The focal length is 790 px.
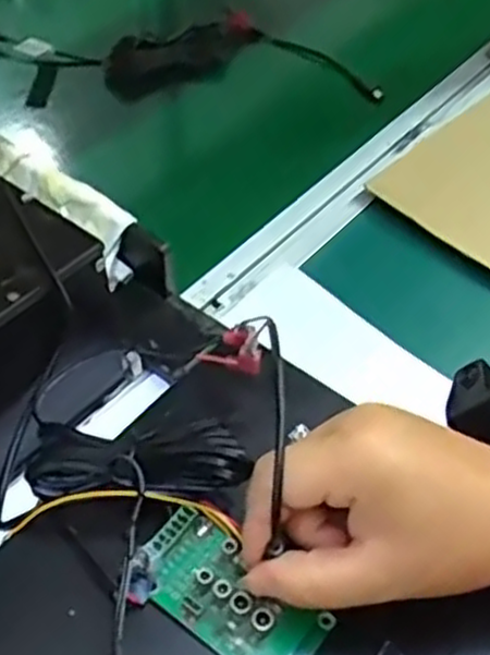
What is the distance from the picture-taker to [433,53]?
103.5cm

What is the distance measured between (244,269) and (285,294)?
0.038 meters

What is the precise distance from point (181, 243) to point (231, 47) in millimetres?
318

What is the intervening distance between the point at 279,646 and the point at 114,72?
47.8cm

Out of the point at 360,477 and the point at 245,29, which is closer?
the point at 360,477

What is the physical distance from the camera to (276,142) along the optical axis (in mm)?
847

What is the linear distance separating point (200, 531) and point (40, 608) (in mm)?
71

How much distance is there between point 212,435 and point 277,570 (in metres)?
0.073

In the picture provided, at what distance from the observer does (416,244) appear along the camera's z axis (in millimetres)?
534

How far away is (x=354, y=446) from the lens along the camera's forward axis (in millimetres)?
267

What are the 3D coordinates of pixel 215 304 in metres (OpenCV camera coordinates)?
(-0.019, -0.014, 0.502)

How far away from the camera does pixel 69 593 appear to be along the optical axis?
1.048ft

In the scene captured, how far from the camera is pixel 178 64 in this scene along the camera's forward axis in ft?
2.155

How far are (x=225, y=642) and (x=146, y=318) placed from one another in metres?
0.217

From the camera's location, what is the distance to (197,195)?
0.927 meters

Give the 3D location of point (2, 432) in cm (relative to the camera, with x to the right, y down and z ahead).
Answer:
(-11.7, 5.1, 38.2)

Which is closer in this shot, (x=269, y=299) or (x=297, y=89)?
(x=269, y=299)

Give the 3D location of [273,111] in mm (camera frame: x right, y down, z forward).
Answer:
(30, -224, 840)

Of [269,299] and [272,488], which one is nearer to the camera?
[272,488]

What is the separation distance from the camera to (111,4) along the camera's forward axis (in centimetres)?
91.5

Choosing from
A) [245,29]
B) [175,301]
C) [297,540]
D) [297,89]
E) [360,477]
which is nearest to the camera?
[360,477]

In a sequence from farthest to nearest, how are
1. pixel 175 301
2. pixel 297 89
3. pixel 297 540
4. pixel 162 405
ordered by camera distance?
pixel 297 89
pixel 175 301
pixel 162 405
pixel 297 540

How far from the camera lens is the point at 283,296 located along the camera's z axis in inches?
19.38
